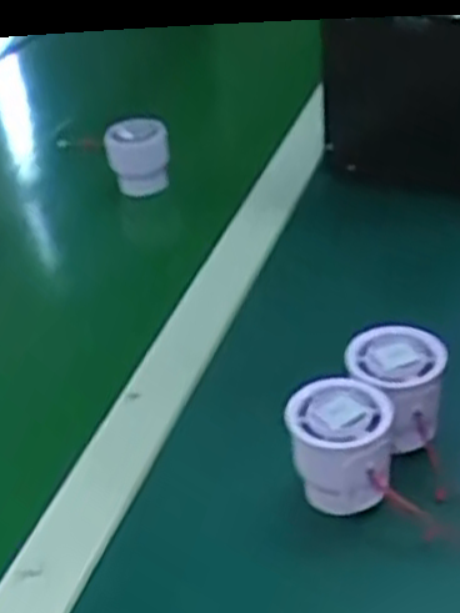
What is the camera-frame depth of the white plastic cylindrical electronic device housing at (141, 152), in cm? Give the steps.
Opposite edges: (137, 117), (137, 197)
Physical size across the view ≈ 6.6 cm
Size in the image = 197 - 117 = 80 px
Focal length ≈ 940 px
Depth = focal length · physical size / size in the image = 940 · 6.6 / 80 = 77.5 cm
